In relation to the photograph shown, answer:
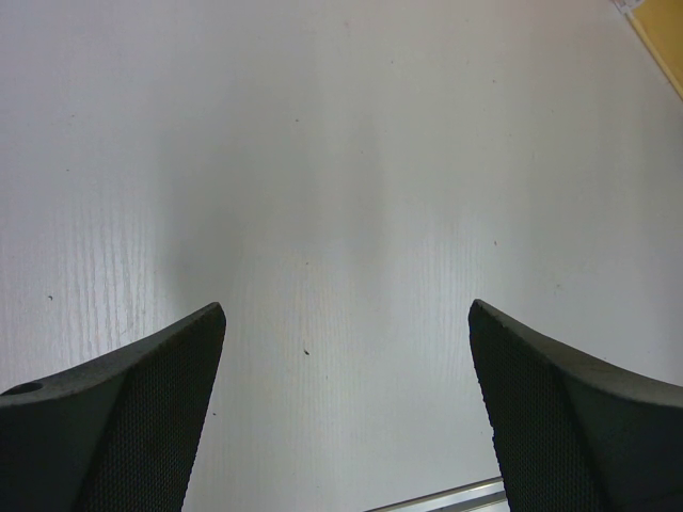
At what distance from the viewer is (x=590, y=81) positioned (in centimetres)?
39.5

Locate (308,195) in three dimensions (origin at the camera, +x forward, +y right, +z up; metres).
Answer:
(0.296, -0.027, 0.044)

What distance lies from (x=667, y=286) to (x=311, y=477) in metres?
0.417

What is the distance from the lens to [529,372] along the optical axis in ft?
0.321

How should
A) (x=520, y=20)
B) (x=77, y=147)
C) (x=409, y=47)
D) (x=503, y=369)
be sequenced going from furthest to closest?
(x=520, y=20) > (x=409, y=47) > (x=77, y=147) > (x=503, y=369)

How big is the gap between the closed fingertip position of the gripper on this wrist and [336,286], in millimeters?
156

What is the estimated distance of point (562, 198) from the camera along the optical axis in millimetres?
385

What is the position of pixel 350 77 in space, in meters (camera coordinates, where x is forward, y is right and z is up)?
(0.305, 0.002, 0.132)

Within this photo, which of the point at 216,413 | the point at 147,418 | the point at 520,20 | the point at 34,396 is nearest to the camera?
the point at 34,396

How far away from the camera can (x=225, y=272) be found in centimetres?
27.6

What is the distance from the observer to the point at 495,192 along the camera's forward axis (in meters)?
0.356

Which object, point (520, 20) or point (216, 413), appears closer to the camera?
point (216, 413)

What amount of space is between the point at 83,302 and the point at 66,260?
2.6 cm

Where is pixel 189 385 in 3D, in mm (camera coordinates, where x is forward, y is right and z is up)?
(117, -44, -36)

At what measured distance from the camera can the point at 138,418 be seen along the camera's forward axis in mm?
89

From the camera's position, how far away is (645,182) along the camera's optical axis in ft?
1.402

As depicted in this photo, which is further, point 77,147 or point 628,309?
point 628,309

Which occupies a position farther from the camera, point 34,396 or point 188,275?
point 188,275

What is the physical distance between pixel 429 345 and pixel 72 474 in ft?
0.955

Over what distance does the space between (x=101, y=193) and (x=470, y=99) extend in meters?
0.282

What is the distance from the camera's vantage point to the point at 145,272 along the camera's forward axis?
0.259 meters

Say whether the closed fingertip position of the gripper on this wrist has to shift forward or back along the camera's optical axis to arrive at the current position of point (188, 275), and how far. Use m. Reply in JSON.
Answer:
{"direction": "forward", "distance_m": 0.119}

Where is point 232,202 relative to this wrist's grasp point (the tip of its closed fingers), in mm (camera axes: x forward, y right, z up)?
(127, -75, 55)

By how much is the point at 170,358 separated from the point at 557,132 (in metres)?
0.390

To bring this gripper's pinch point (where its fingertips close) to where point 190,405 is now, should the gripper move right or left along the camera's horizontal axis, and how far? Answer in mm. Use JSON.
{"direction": "left", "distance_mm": 43}

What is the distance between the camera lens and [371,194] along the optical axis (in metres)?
0.314

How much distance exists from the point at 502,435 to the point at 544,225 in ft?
1.001
